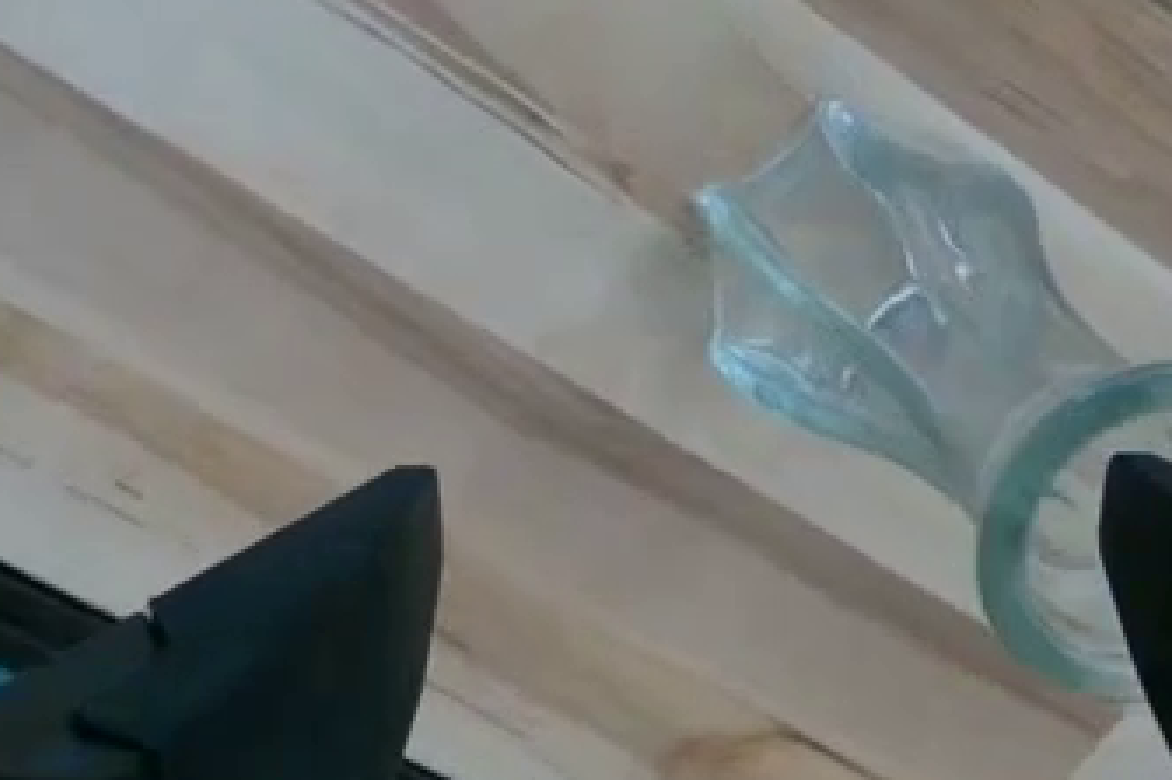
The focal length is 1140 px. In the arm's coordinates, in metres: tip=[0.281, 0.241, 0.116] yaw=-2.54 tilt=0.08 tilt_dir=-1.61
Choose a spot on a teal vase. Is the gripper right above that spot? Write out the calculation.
Teal vase: at (900, 334)
Spot straight below the gripper: (692, 226)
Error right in the image ≈ 0.044 m
Error up in the image ≈ -0.024 m
Image right, in the arm's axes = (cos(yaw), sin(yaw)) = (cos(-2.54), sin(-2.54)) = (-0.824, -0.566)
Image up, in the arm's axes = (-sin(yaw), cos(yaw)) = (0.566, -0.824)
Move = error right * image right + error up * image up = 0.044 * (-0.824, -0.566) + (-0.024) * (0.566, -0.824) = (-0.050, -0.005) m
New position = tip + move = (0.281, 0.241) + (-0.050, -0.005) = (0.231, 0.236) m
Length of the move = sqrt((-0.050)^2 + (-0.005)^2) = 0.050 m
Lined up (within 0.02 m)? 0.050 >= 0.02, so no
